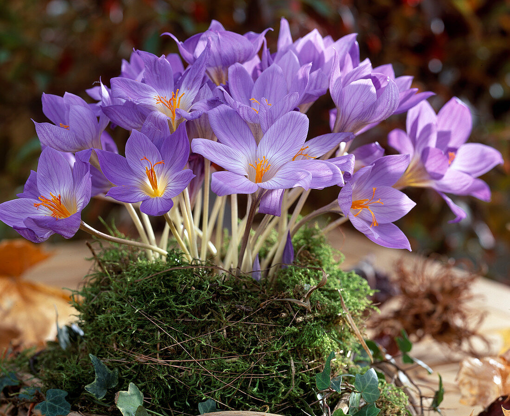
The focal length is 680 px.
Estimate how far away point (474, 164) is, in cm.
38.6
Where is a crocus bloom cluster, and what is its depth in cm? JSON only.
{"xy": [444, 152], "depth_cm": 36.9}
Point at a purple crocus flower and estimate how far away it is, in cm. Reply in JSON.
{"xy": [264, 157], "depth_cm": 31.3}
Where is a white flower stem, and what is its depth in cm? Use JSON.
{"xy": [206, 209], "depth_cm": 35.7}
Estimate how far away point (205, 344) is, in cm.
33.5
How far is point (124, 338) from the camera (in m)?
0.346
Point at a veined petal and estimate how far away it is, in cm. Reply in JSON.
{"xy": [223, 155], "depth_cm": 30.4}
